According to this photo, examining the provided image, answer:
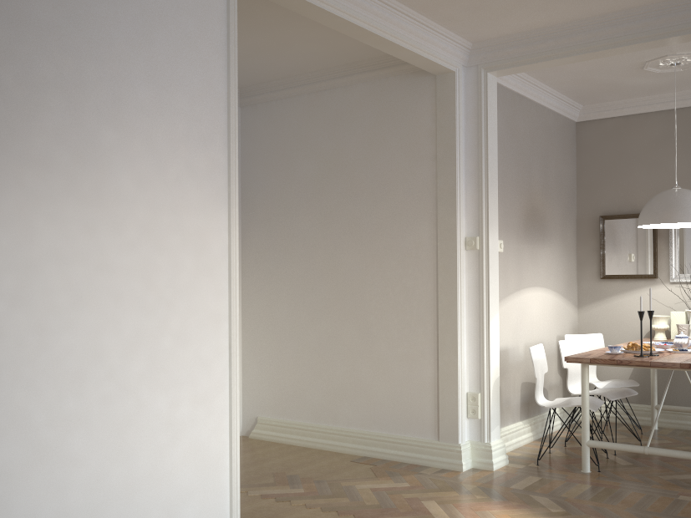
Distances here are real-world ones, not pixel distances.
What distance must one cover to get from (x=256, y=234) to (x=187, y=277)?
295 centimetres

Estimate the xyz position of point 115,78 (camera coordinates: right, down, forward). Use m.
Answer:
(-0.85, -0.66, 2.76)

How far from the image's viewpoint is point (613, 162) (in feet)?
21.3

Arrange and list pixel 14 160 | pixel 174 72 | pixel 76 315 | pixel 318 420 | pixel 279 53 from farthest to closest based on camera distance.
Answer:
pixel 318 420 → pixel 279 53 → pixel 174 72 → pixel 76 315 → pixel 14 160

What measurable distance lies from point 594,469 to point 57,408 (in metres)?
3.54

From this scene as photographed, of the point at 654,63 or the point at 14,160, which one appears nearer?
the point at 14,160

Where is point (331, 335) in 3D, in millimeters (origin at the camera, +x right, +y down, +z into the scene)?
(-105, 566, 5466)

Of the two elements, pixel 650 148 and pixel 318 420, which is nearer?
pixel 318 420

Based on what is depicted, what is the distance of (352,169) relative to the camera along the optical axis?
5.39m

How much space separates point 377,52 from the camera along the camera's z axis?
16.5 feet

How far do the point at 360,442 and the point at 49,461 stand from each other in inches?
119

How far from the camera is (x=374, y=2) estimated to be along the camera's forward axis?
4047 millimetres

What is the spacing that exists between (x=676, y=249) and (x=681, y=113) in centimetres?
114

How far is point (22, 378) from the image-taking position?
243 cm

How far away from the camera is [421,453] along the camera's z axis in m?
4.95

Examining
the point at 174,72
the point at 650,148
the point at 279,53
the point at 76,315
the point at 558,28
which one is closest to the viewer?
the point at 76,315

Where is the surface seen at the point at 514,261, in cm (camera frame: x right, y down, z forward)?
(127, 2, 556)

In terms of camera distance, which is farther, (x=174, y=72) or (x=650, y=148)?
(x=650, y=148)

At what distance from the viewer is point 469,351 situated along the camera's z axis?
16.2 ft

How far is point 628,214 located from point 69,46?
16.7 ft

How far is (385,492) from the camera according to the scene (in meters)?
4.29

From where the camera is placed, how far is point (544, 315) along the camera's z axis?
19.7 feet

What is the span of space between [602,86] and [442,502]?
143 inches
